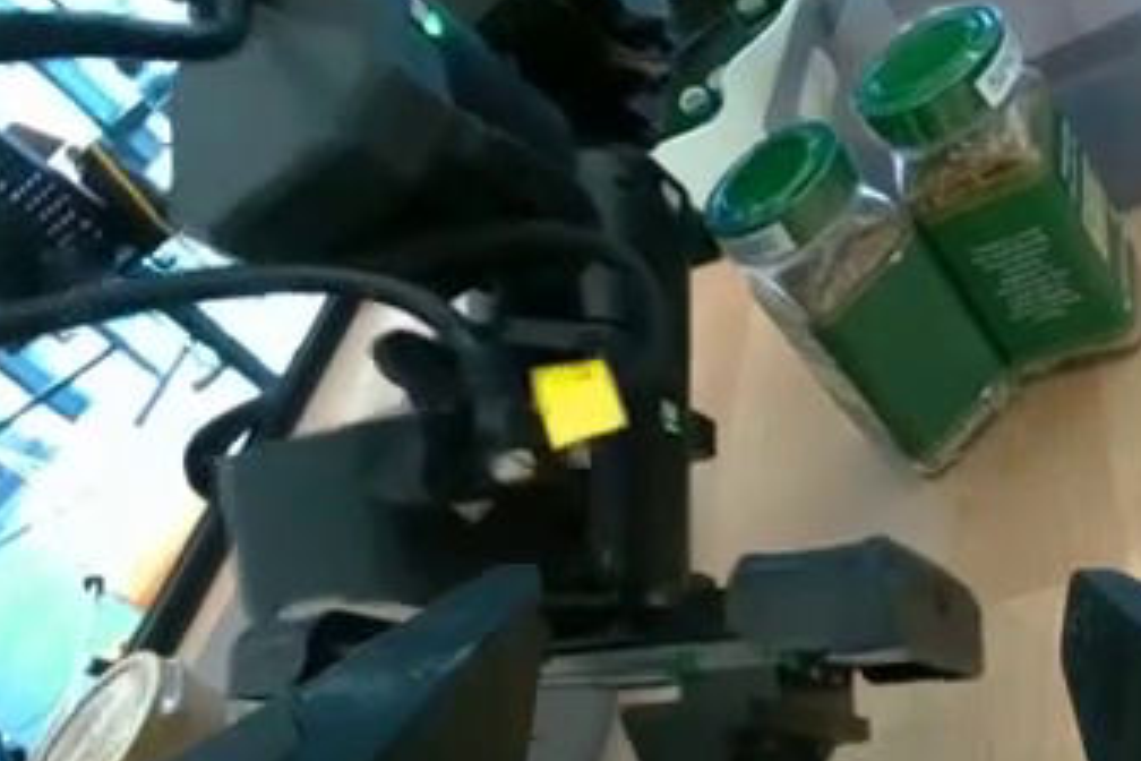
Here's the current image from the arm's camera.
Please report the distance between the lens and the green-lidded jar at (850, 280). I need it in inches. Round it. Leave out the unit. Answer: 12
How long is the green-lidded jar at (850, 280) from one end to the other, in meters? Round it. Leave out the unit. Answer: 0.11
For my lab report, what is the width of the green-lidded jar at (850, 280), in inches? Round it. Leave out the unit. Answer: 2
